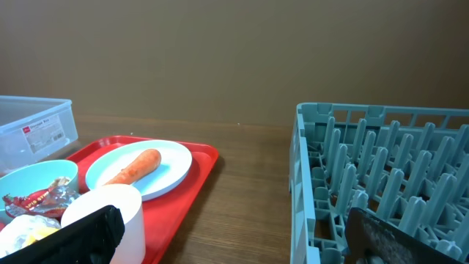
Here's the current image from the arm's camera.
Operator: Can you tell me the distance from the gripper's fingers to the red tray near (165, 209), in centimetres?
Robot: 29.4cm
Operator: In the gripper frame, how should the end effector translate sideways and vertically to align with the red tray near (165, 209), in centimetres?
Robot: left 10.2cm and down 18.5cm
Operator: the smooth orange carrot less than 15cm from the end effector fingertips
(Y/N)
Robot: N
